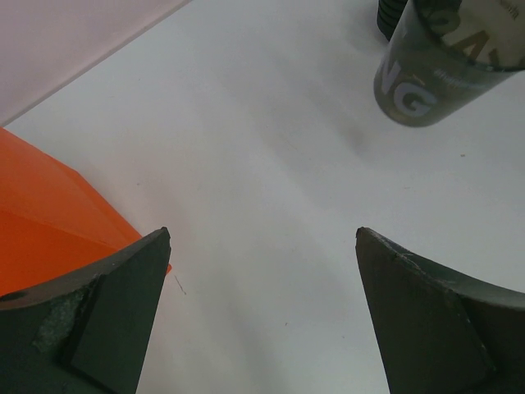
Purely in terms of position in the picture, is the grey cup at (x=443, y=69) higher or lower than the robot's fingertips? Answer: Higher.
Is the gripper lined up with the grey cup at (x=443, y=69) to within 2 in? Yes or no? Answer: No.
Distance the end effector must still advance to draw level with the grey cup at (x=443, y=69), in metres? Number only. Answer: 0.090
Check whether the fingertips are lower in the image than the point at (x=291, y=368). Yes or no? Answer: No.
